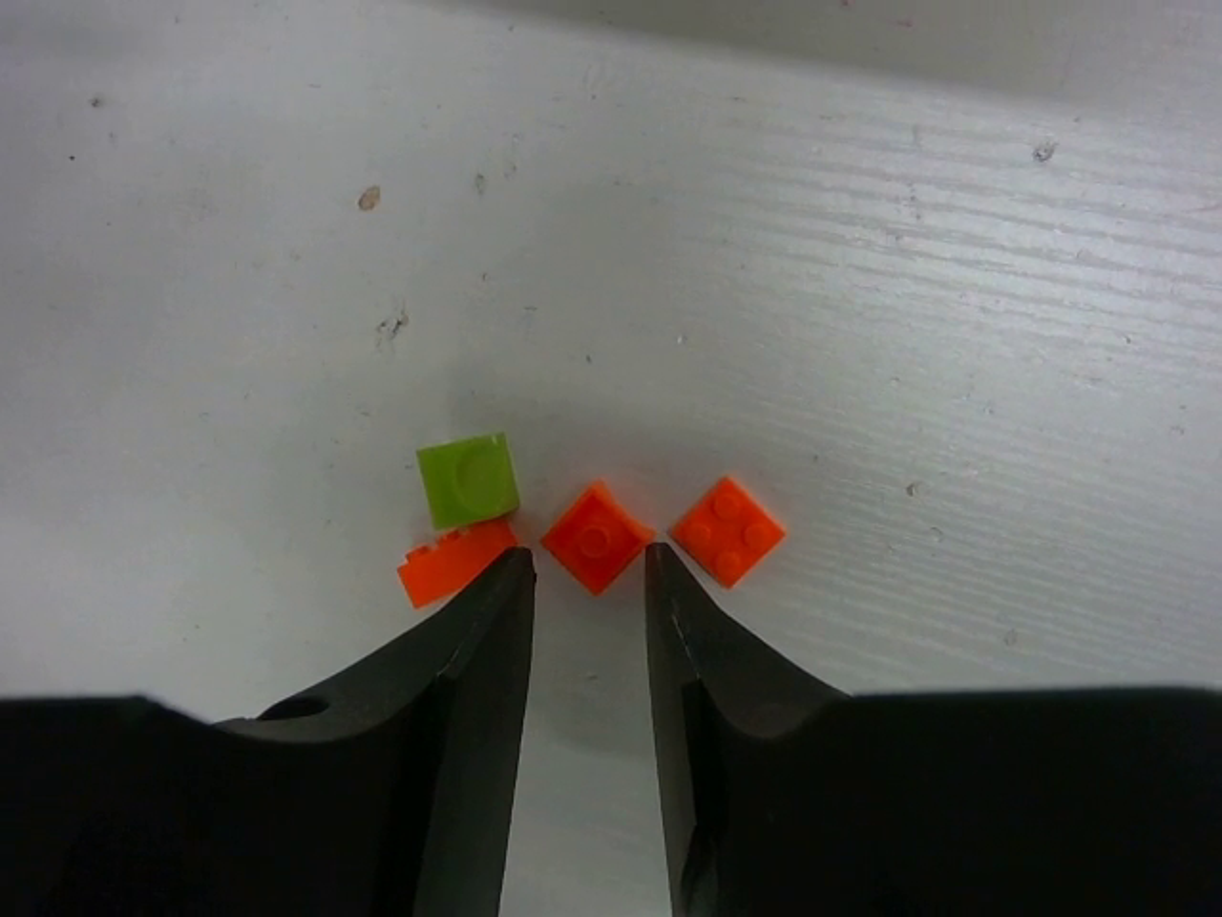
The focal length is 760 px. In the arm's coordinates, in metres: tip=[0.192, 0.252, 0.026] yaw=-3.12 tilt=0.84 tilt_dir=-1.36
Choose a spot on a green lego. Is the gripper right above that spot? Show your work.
Green lego: at (468, 472)
Where the gripper would land: (591, 559)
Offset right in the picture ≈ -0.024 m
Offset up in the picture ≈ 0.018 m
Picture right, in the arm's axes = (cos(yaw), sin(yaw)) = (cos(-3.12), sin(-3.12)) = (-1.000, -0.022)
Picture up, in the arm's axes = (-sin(yaw), cos(yaw)) = (0.022, -1.000)
Move = offset right × picture right + offset up × picture up = -0.024 × (-1.000, -0.022) + 0.018 × (0.022, -1.000) = (0.024, -0.017) m
New position = tip + move = (0.192, 0.252) + (0.024, -0.017) = (0.216, 0.235) m
Length of the move = √(0.024² + (-0.017)²) = 0.029 m
Lined up (within 0.02 m)? 0.029 ≥ 0.02, so no
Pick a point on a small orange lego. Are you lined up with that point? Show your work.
Small orange lego: at (434, 572)
Where the gripper would land: (591, 559)
Offset right in the picture ≈ -0.034 m
Offset up in the picture ≈ -0.004 m
Picture right, in the arm's axes = (cos(yaw), sin(yaw)) = (cos(-3.12), sin(-3.12)) = (-1.000, -0.022)
Picture up, in the arm's axes = (-sin(yaw), cos(yaw)) = (0.022, -1.000)
Move = offset right × picture right + offset up × picture up = -0.034 × (-1.000, -0.022) + (-0.004) × (0.022, -1.000) = (0.034, 0.005) m
New position = tip + move = (0.192, 0.252) + (0.034, 0.005) = (0.226, 0.257) m
Length of the move = √(0.034² + 0.005²) = 0.034 m
Lined up (within 0.02 m)? 0.034 ≥ 0.02, so no
